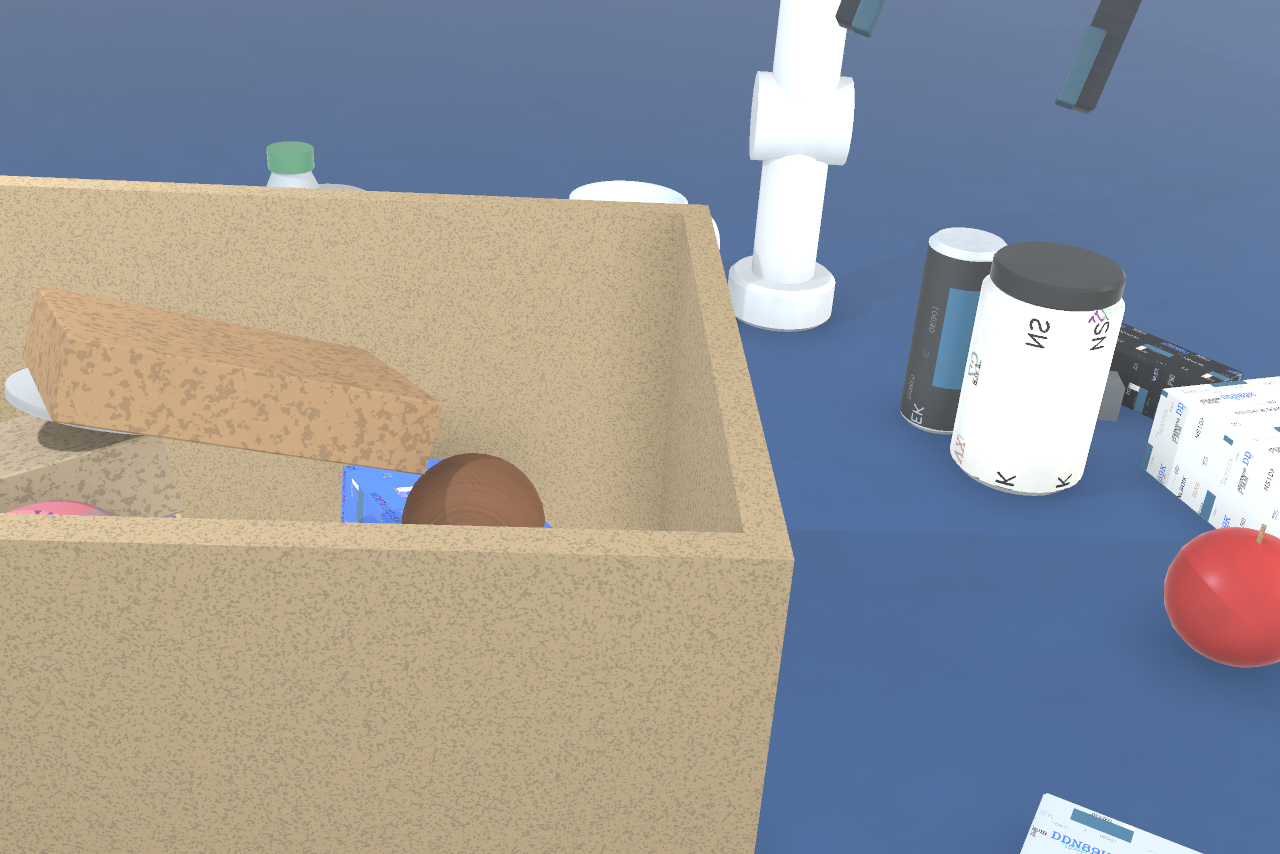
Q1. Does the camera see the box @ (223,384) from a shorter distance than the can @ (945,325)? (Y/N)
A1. Y

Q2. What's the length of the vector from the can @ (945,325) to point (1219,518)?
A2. 20.7cm

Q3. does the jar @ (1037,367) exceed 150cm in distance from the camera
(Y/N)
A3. N

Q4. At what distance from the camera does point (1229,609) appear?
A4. 67.2cm

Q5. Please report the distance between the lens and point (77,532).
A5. 37.4cm

